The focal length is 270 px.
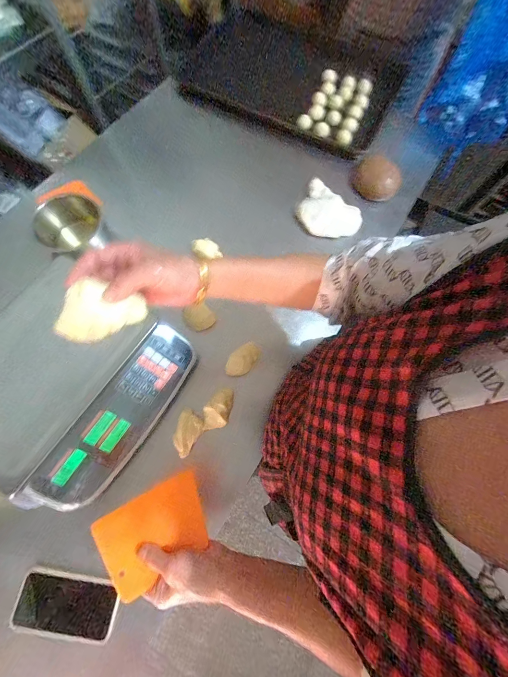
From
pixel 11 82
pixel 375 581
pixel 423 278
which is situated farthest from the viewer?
pixel 11 82

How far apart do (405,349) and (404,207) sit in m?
0.660

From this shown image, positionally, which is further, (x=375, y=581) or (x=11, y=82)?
(x=11, y=82)

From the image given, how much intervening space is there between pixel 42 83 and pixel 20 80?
0.222 feet

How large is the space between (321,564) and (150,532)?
238 mm

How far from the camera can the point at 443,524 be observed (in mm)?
159

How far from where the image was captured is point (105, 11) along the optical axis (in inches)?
47.40

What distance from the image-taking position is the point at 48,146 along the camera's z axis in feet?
3.555

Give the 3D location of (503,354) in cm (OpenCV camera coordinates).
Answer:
(15.1, 0.9, 16.2)

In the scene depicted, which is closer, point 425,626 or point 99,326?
point 425,626

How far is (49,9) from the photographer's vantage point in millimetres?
917

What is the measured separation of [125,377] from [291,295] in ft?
1.037

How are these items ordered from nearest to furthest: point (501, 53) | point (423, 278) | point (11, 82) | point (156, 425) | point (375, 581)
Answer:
point (375, 581) < point (423, 278) < point (501, 53) < point (156, 425) < point (11, 82)

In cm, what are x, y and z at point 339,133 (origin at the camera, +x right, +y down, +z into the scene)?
(23.8, -57.3, 74.3)

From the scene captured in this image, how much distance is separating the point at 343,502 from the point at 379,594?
0.177 feet

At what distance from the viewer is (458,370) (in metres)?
0.179

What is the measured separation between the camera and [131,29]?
1.198 metres

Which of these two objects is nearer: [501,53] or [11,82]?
[501,53]

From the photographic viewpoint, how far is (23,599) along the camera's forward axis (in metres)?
0.432

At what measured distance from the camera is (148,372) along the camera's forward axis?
18.86 inches

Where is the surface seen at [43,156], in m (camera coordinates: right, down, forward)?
(-0.857, -0.739, 1.084)

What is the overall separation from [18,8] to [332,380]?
1656 mm

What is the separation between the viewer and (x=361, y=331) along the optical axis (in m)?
0.259
